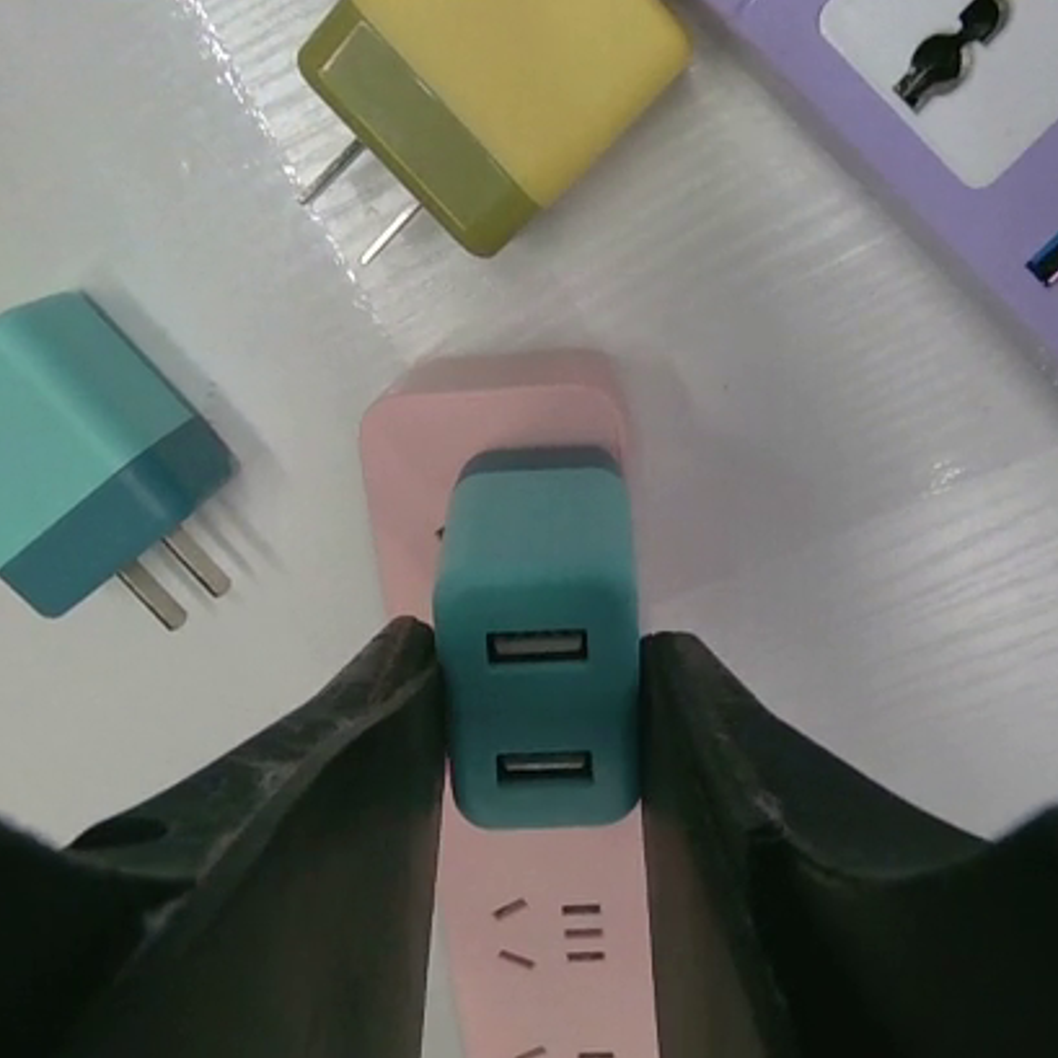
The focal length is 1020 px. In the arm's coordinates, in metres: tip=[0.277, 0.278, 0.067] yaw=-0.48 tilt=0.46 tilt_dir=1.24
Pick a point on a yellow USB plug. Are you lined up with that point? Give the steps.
Yellow USB plug: pixel (497, 47)
Where the gripper would land: (545, 639)
Gap right in the picture ≈ -0.009 m
Gap up in the picture ≈ 0.080 m
Picture right, in the arm's axes = (cos(yaw), sin(yaw)) = (cos(-0.48), sin(-0.48)) = (0.887, -0.462)
Picture up, in the arm's axes = (-sin(yaw), cos(yaw)) = (0.462, 0.887)
Move = gap right × picture right + gap up × picture up = -0.009 × (0.887, -0.462) + 0.080 × (0.462, 0.887) = (0.029, 0.075) m
New position = tip + move = (0.277, 0.278) + (0.029, 0.075) = (0.306, 0.353) m
Length of the move = √(0.029² + 0.075²) = 0.080 m
Lined up (within 0.02 m)? 0.080 ≥ 0.02, so no
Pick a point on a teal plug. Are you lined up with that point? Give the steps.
Teal plug: pixel (47, 441)
Where the gripper would land: (545, 639)
Gap right in the picture ≈ -0.088 m
Gap up in the picture ≈ 0.019 m
Picture right, in the arm's axes = (cos(yaw), sin(yaw)) = (cos(-0.48), sin(-0.48)) = (0.887, -0.462)
Picture up, in the arm's axes = (-sin(yaw), cos(yaw)) = (0.462, 0.887)
Move = gap right × picture right + gap up × picture up = -0.088 × (0.887, -0.462) + 0.019 × (0.462, 0.887) = (-0.069, 0.058) m
New position = tip + move = (0.277, 0.278) + (-0.069, 0.058) = (0.208, 0.336) m
Length of the move = √((-0.069)² + 0.058²) = 0.090 m
Lined up (within 0.02 m)? 0.090 ≥ 0.02, so no
